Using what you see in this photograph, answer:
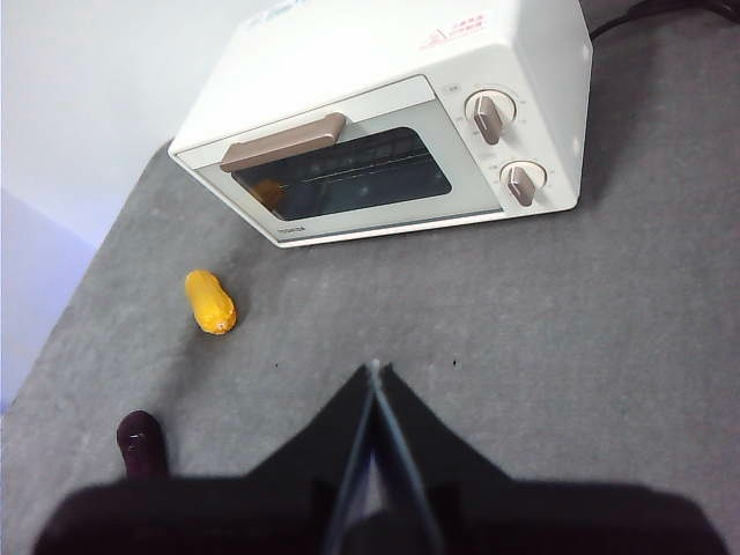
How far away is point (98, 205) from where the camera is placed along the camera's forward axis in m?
1.398

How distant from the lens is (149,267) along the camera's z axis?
84.8 cm

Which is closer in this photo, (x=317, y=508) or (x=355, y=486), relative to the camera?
(x=317, y=508)

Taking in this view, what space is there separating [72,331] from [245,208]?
479 millimetres

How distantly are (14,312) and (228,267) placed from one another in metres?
1.063

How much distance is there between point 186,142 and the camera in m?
0.515

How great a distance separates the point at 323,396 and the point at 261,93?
0.296m

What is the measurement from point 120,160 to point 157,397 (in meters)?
0.766

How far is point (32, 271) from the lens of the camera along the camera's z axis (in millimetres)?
1484

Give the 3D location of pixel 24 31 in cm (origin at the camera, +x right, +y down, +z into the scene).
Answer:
(-64.8, -44.7, 94.7)

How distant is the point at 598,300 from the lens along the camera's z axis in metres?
0.429

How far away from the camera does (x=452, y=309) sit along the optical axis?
0.498 metres

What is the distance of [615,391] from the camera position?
0.384 metres

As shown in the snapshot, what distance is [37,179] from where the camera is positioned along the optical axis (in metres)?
1.355

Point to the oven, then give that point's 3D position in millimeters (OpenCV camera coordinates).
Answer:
(393,128), at (12, -120, 425)

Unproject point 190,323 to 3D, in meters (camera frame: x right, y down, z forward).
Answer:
(-0.257, 0.064, 0.708)

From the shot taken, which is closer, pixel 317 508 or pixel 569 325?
pixel 317 508

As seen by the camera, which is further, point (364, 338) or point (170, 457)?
point (170, 457)
